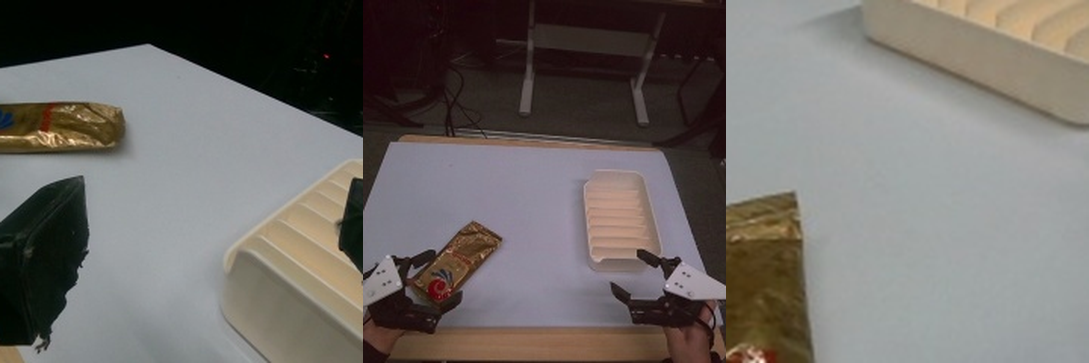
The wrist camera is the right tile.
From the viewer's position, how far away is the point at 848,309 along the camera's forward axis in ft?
0.839

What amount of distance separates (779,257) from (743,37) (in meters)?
0.279

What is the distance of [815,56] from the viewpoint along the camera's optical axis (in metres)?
0.452

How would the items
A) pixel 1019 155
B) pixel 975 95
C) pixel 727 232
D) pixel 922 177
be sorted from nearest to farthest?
pixel 727 232, pixel 922 177, pixel 1019 155, pixel 975 95

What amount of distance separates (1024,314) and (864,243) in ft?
0.264

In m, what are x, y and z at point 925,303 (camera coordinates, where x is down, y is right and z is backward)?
(0.052, 0.008, -0.261)

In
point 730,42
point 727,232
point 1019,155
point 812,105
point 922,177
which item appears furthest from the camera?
point 730,42

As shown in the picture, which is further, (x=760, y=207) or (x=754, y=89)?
(x=754, y=89)

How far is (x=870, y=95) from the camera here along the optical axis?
1.344ft

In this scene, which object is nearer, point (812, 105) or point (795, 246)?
point (795, 246)

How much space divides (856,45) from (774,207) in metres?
0.243

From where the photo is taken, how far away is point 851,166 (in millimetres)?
339

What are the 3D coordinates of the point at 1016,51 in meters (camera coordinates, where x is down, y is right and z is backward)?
(-0.086, 0.072, -0.384)

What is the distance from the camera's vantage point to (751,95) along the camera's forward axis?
396mm

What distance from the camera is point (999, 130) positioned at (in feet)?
1.261

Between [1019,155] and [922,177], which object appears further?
[1019,155]

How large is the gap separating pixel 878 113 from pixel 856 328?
6.92 inches

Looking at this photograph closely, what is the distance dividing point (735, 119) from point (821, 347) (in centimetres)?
18.1

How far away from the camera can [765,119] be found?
37.1 centimetres

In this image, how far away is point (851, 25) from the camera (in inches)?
19.93

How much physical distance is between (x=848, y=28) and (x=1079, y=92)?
0.714ft

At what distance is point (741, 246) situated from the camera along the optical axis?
24.7cm

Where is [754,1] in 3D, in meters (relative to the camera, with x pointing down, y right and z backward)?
(-0.167, -0.141, -0.538)
